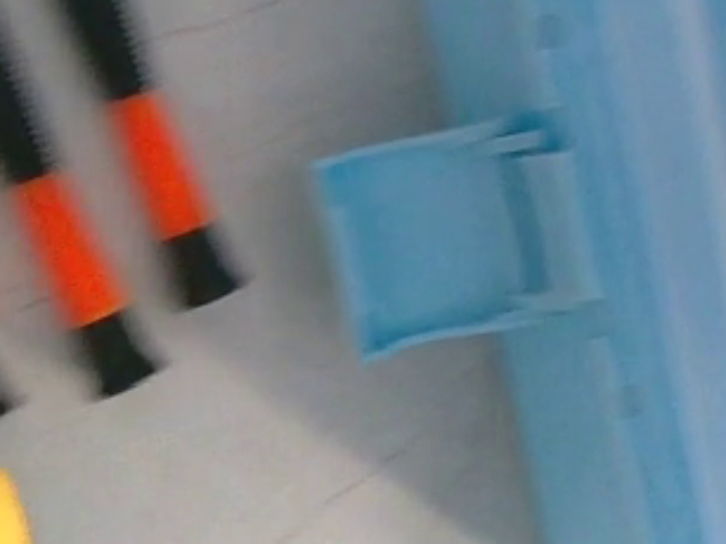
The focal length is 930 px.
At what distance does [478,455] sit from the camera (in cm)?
26.3

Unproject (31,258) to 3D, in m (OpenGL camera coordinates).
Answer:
(-0.070, 0.003, -0.209)

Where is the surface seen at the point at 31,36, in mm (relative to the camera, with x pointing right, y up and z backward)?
(-71, 51, -205)

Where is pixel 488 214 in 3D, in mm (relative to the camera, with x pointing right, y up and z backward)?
(33, 15, -243)

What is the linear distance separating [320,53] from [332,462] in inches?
4.07

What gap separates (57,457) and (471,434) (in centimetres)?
10.6

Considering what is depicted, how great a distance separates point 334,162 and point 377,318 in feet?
0.134

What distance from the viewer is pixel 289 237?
23.5cm

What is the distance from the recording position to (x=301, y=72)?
0.233m

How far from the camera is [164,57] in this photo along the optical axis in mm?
218

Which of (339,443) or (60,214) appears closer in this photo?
(60,214)

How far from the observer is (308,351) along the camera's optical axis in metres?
0.239

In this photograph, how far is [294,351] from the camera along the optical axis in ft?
0.778

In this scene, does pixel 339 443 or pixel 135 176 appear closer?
pixel 135 176

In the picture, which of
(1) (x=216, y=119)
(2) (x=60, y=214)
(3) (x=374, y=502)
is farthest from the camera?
(3) (x=374, y=502)

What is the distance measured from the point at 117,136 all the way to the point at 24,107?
0.022 m

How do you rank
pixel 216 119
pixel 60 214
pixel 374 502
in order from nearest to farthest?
pixel 60 214 < pixel 216 119 < pixel 374 502

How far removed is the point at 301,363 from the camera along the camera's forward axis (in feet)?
0.781

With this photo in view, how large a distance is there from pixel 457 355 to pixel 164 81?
106 millimetres

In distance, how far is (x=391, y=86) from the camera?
0.803 feet

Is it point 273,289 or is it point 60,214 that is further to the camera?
point 273,289

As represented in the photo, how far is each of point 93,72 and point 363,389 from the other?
0.335 feet

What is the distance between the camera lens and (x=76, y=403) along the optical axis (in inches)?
8.47
